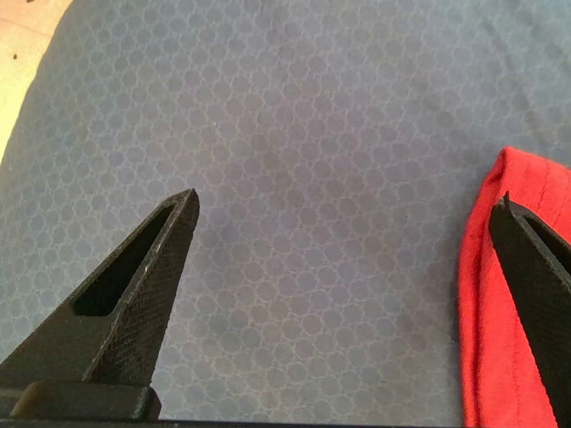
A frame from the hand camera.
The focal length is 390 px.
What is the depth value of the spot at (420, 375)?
5.2 in
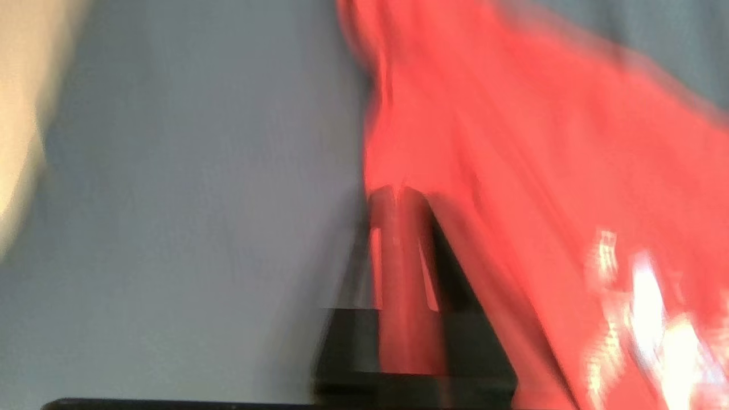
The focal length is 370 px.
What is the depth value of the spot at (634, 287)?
9.3 in
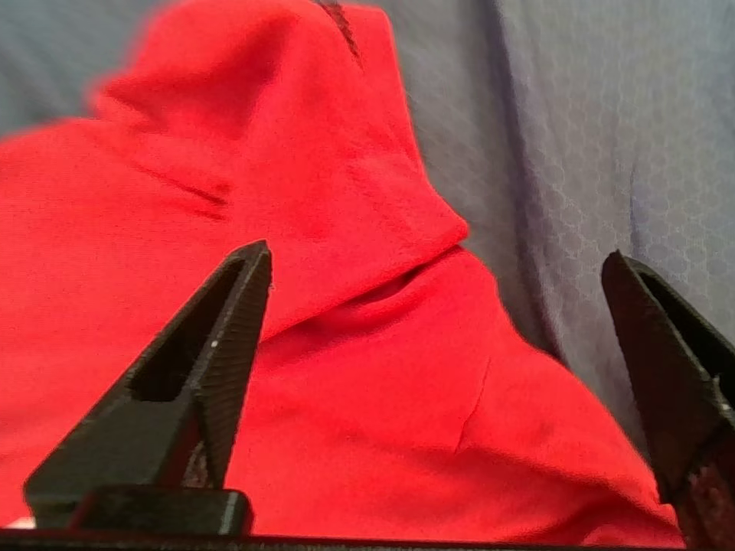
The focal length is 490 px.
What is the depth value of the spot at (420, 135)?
7.2 in
